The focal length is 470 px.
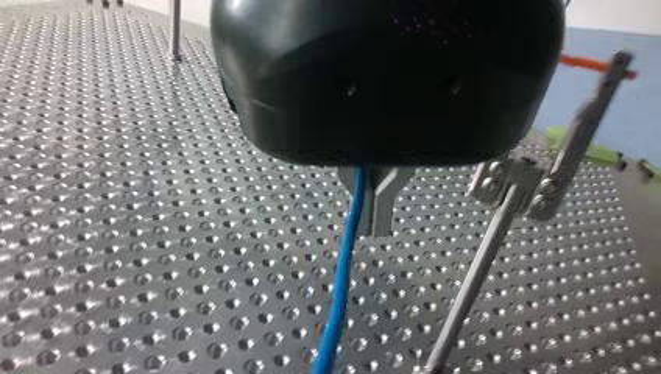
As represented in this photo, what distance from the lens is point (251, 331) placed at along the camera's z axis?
24.3cm

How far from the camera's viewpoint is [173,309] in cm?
24.6

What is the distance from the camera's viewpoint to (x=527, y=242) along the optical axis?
0.370 metres

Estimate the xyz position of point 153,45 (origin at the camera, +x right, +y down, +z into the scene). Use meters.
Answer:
(-0.227, -0.194, 0.591)

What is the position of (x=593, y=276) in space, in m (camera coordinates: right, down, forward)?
(0.188, 0.055, 0.347)

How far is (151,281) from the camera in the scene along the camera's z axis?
0.259m

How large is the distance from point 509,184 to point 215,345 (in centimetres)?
15.5

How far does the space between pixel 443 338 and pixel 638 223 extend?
1.025 ft

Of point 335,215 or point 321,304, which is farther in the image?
point 335,215

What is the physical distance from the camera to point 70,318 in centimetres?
22.9

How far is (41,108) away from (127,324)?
26.3 centimetres

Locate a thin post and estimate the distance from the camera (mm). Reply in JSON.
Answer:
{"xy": [471, 287], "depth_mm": 206}

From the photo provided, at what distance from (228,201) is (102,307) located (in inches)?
4.73

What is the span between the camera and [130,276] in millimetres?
259

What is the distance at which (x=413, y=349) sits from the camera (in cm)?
25.6

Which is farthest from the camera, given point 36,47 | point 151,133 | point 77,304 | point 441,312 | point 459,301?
point 36,47

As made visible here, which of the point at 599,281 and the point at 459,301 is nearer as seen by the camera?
the point at 459,301

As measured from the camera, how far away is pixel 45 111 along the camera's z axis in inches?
15.60
